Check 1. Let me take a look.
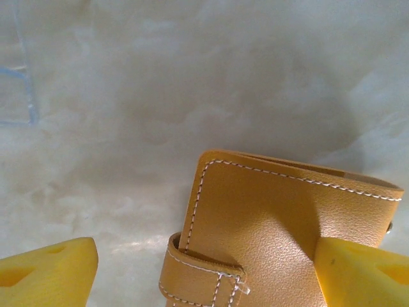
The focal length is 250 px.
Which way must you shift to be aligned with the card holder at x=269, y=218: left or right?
right
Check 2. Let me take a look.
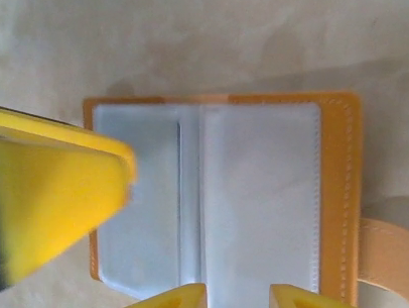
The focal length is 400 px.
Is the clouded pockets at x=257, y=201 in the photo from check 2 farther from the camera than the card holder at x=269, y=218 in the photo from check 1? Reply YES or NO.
YES
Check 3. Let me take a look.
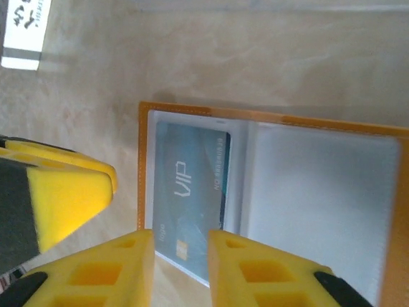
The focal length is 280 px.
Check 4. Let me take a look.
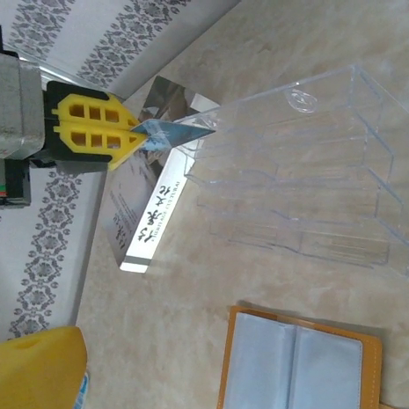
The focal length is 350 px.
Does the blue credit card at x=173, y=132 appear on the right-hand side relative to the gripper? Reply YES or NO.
NO
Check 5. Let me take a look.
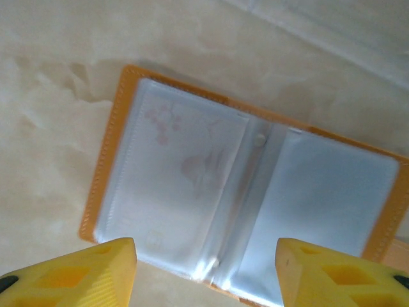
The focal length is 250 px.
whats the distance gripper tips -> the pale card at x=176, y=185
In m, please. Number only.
0.046
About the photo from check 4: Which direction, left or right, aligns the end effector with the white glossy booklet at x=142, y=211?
left
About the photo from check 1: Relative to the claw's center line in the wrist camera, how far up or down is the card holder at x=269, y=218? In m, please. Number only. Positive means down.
-0.012
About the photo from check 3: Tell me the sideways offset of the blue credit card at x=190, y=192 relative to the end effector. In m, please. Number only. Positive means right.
0.006
